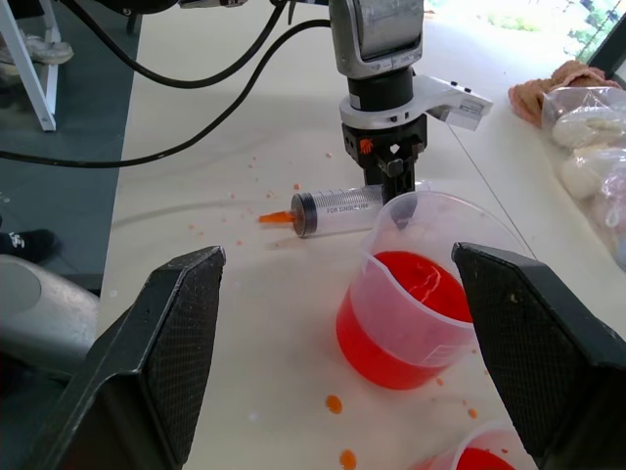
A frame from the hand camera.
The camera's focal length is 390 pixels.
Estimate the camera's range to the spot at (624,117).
18 in

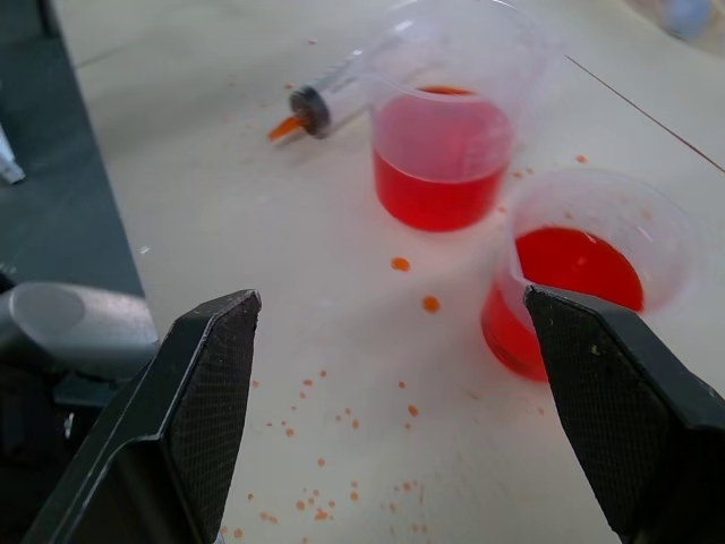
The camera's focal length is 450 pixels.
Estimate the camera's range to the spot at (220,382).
3 in

